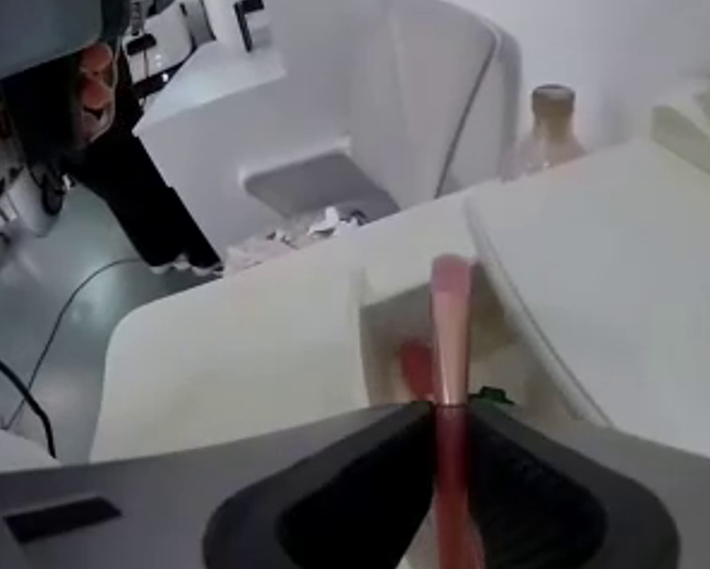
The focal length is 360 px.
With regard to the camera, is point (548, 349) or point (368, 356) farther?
point (368, 356)

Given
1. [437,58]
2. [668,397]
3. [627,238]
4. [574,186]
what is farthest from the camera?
[437,58]

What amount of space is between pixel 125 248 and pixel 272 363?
220.0 cm

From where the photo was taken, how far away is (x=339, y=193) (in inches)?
34.57

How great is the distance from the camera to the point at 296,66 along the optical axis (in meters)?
0.698

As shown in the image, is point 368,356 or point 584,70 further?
point 584,70

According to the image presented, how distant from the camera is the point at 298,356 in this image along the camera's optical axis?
247mm

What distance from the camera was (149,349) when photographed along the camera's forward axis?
0.291 meters

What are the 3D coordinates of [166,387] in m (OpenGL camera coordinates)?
(-0.137, -0.076, -0.263)

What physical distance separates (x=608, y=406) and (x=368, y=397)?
84mm

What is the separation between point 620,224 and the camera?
0.127 meters

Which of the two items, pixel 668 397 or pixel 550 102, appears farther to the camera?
pixel 550 102

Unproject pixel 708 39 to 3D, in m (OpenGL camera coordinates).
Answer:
(0.185, 0.129, -0.106)

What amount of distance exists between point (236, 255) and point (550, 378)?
0.754 metres

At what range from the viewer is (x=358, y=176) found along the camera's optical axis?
2.780 ft

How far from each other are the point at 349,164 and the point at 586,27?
67.2 cm

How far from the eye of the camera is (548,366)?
4.26 inches

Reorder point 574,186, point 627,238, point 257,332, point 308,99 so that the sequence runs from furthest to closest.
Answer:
point 308,99 > point 257,332 > point 574,186 > point 627,238

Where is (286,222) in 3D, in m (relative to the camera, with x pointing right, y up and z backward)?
(-0.163, 0.143, -0.861)

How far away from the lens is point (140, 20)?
1.572 m

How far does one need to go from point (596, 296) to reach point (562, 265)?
0.019 metres

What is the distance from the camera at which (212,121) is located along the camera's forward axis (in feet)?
2.500

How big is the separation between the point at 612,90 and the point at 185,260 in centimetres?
176.3
